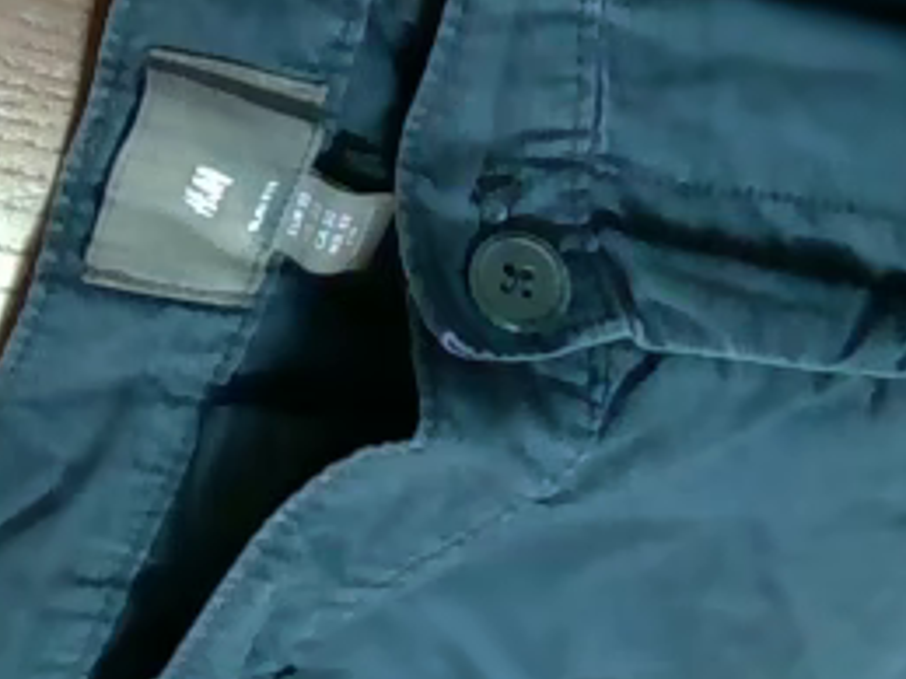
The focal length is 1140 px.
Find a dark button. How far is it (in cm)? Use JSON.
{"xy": [515, 288], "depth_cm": 18.4}
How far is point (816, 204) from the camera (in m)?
0.211
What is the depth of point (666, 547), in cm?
26.2
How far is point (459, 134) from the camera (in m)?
0.183
